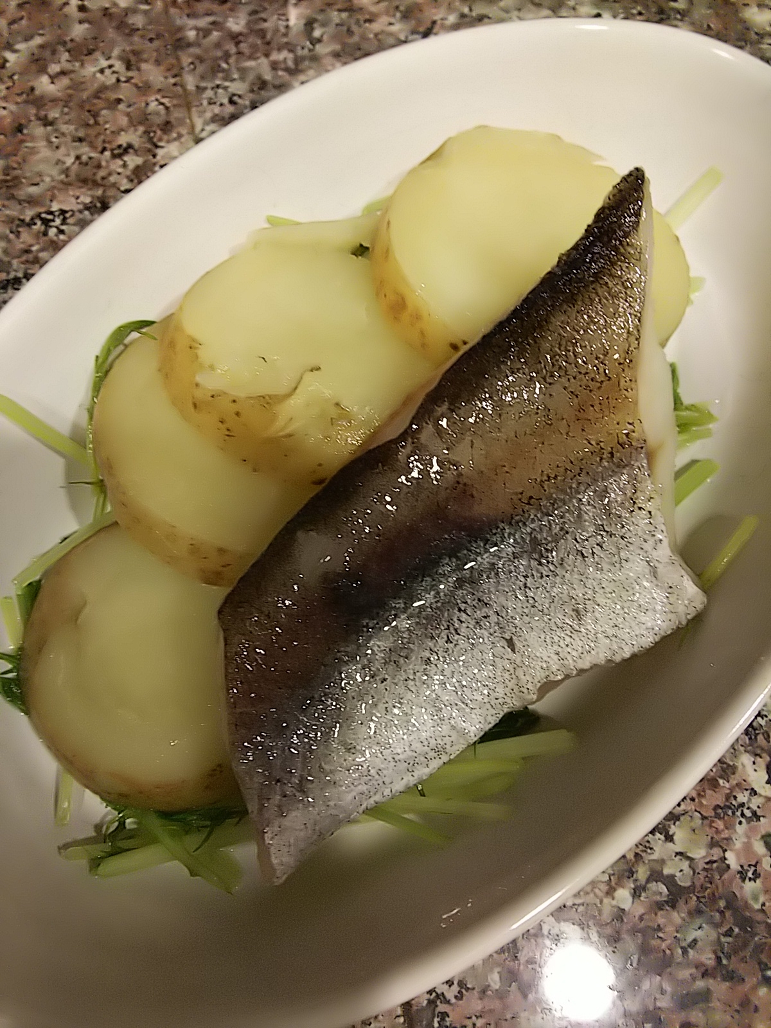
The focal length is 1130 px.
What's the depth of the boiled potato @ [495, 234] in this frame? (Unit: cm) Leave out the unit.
22.7
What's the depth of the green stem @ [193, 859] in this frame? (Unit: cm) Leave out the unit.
22.0
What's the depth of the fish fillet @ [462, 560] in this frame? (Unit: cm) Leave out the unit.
19.9
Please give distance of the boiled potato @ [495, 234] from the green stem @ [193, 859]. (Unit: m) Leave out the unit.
0.138
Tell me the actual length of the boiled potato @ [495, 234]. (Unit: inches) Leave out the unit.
2.3
